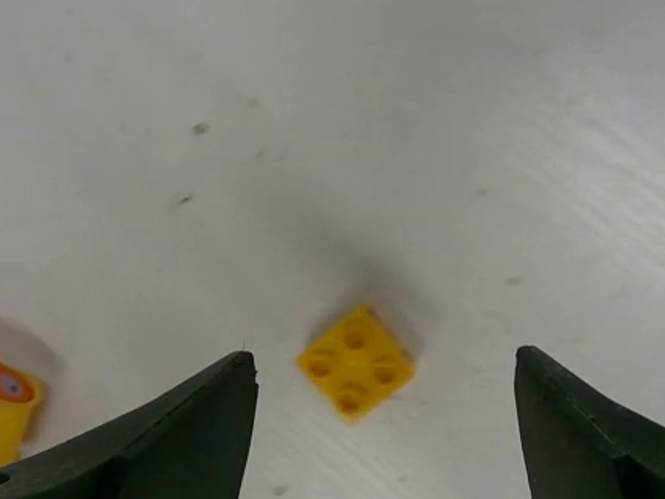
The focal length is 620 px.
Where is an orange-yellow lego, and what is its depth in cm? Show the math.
Position in the image: (357, 362)
Edge pixels: (328, 329), (384, 398)
Span in the image = sqrt((384 - 328)^2 + (398 - 329)^2) = 89 px
Actual span ≈ 3.1 cm
Distance from the camera = focal length * actual span / span in the image = 620 * 3.1 / 89 = 21.6 cm
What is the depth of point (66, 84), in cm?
22.9
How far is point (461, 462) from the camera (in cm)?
24.1
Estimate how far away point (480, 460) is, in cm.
24.1
